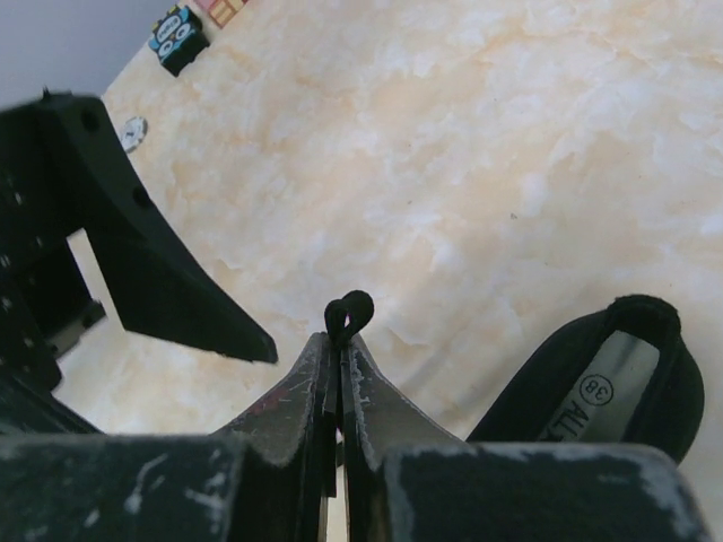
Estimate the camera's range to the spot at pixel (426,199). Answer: Around 29.7cm.
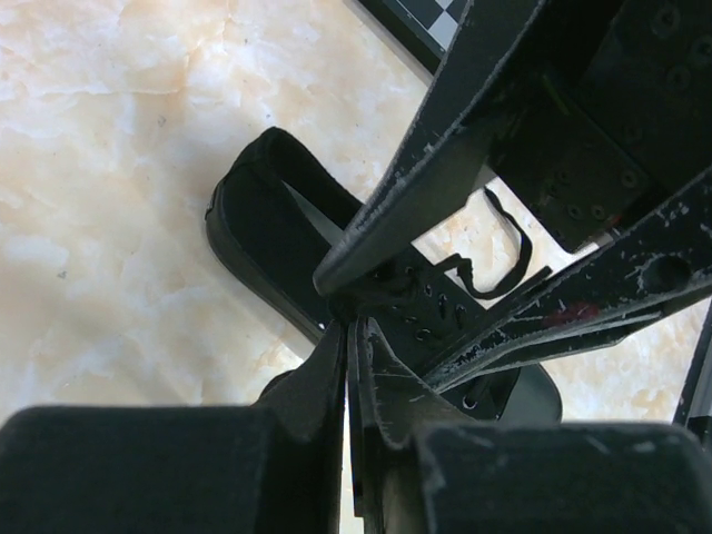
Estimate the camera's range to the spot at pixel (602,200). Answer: Around 13.9cm.
